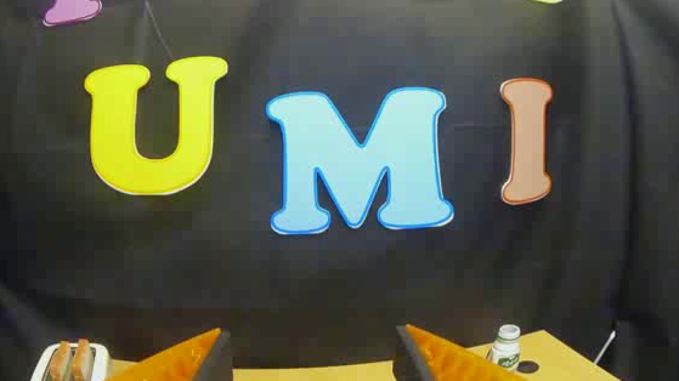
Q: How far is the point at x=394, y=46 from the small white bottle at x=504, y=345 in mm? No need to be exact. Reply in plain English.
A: Best guess: 698 millimeters.
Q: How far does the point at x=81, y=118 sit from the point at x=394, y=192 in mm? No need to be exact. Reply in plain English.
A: The distance is about 684 millimeters.
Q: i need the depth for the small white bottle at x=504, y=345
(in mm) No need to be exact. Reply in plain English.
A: Its depth is about 599 millimeters.
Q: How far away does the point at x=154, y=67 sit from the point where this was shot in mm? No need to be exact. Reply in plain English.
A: 725 millimeters or so.
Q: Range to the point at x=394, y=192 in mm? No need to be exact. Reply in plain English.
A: 794 millimeters from the camera.
